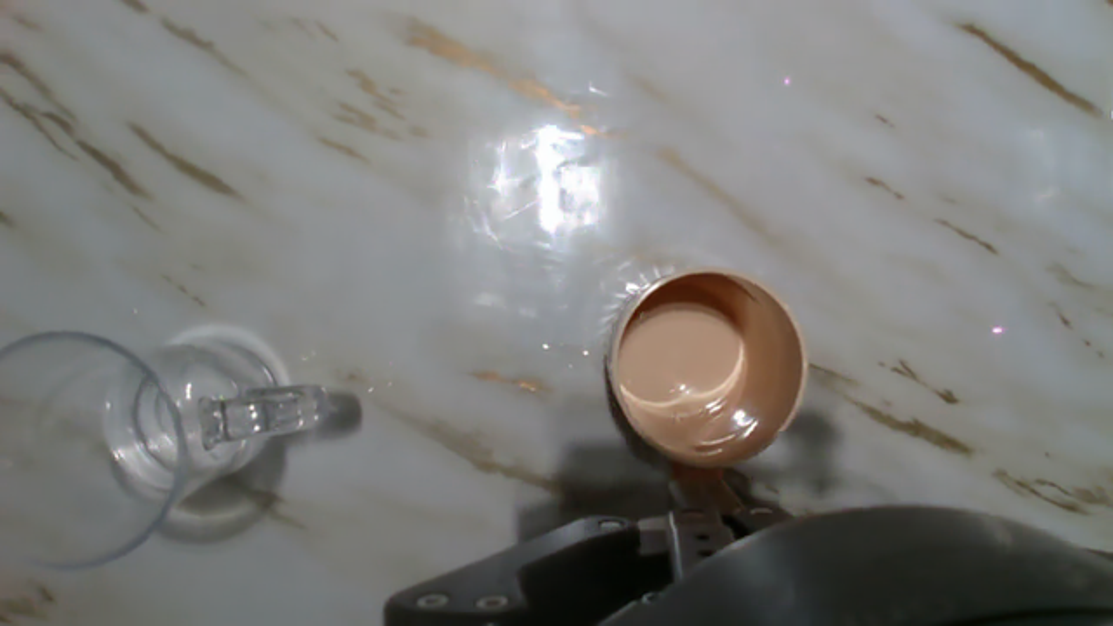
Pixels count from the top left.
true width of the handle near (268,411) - 2.3 cm
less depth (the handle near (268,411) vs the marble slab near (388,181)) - the handle
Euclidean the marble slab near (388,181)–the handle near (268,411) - 14.1 cm
